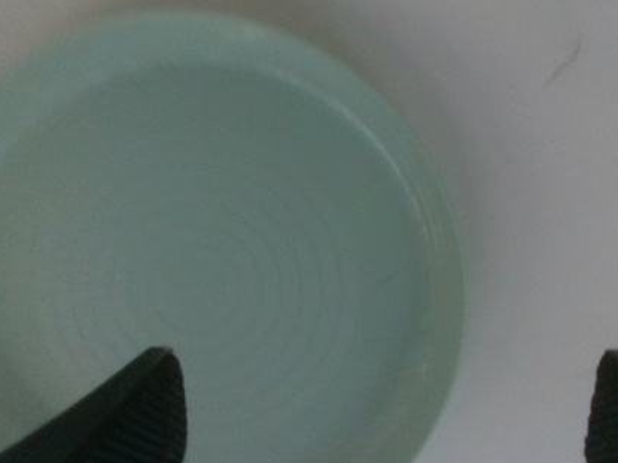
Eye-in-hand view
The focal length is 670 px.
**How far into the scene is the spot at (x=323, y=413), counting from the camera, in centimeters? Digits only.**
23.9

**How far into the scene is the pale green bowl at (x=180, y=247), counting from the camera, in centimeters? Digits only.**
23.7

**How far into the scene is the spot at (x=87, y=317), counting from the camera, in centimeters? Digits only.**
24.4

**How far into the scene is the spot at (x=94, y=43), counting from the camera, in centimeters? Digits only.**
23.0

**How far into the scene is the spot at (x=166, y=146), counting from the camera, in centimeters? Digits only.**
23.4

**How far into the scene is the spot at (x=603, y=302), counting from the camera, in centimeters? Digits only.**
22.9

